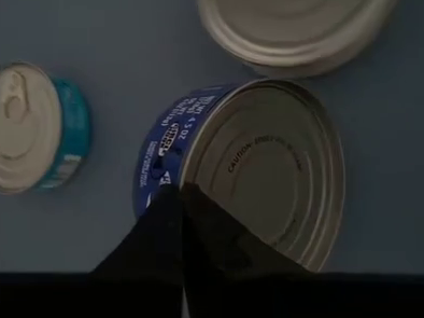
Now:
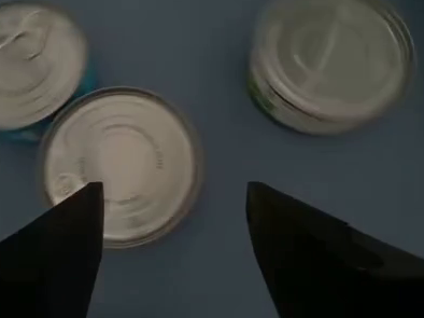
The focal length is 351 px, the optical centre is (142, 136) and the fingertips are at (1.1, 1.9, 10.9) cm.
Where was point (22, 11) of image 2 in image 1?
[1, 80]
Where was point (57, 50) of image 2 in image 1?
[37, 101]
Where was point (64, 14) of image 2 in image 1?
[30, 67]
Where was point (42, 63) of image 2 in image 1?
[32, 117]
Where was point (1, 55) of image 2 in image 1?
[2, 125]
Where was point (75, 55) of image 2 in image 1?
[51, 100]
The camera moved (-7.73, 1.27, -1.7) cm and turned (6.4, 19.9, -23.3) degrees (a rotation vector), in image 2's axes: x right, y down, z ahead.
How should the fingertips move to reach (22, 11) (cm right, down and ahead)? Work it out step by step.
In image 1: (1, 80)
Lens distortion: small
Corrected for the turn = (1, 80) rotated by (-6.4, -19.9, 23.3) degrees = (-125, 23)
Parallax in x = -125 - 22 = -147 px
Pixels from centre = -125 - 142 = -267 px
Depth = (focal length * move right - pixels from centre * move ahead) / parallax = (351 * (-7.73) - (-267) * (-1.7)) / (-147) = (-2713.23 - 453.9) / (-147) = -3167.13 / (-147) = 21.5 cm
Right of the camera = (x - centre x) * depth / focal length = (22 - 142) * 21.5 / 351 = -7.4 cm
Down from the camera = (y - centre y) * depth / focal length = (11 - 136) * 21.5 / 351 = -7.7 cm
From the fingertips = (right, down, depth) - fingertips = (-7.4, -7.7, 21.5) - (1.1, 1.9, 10.9) = (-8.5, -9.6, 10.6) cm
Between the fingers? no
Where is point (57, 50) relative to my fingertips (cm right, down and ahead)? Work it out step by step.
In image 1: (37, 101)
Lens distortion: small
Corrected for the turn = (37, 101) rotated by (-6.4, -19.9, 23.3) degrees = (-92, 65)
Parallax in x = -92 - 57 = -149 px
Pixels from centre = -92 - 142 = -234 px
Depth = (focal length * move right - pixels from centre * move ahead) / parallax = (351 * (-7.73) - (-234) * (-1.7)) / (-149) = (-2713.23 - 397.8) / (-149) = -3111.03 / (-149) = 20.9 cm
Right of the camera = (x - centre x) * depth / focal length = (57 - 142) * 20.9 / 351 = -5.1 cm
Down from the camera = (y - centre y) * depth / focal length = (50 - 136) * 20.9 / 351 = -5.1 cm
From the fingertips = (right, down, depth) - fingertips = (-5.1, -5.1, 20.9) - (1.1, 1.9, 10.9) = (-6.2, -7.0, 10.0) cm
Between the fingers? no
